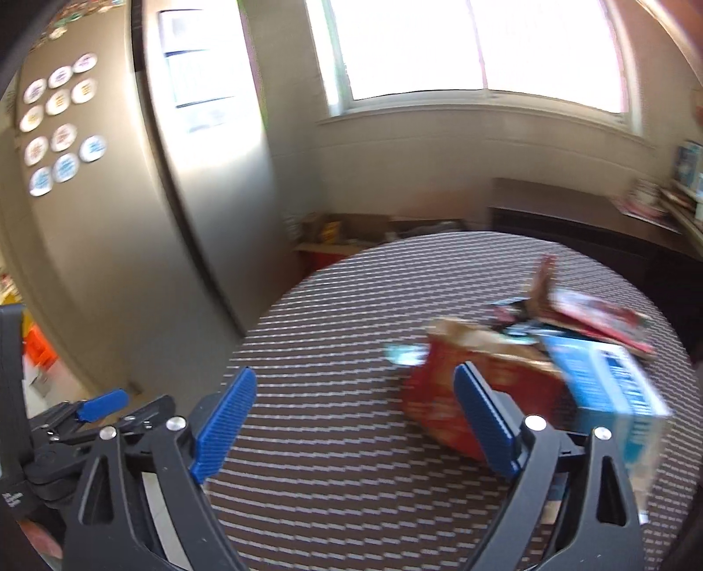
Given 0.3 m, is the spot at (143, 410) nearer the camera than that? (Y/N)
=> Y.
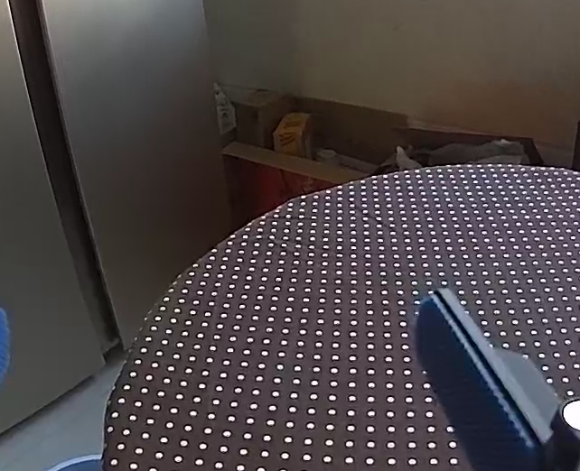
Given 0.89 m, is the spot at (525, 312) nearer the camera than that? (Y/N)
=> Y.
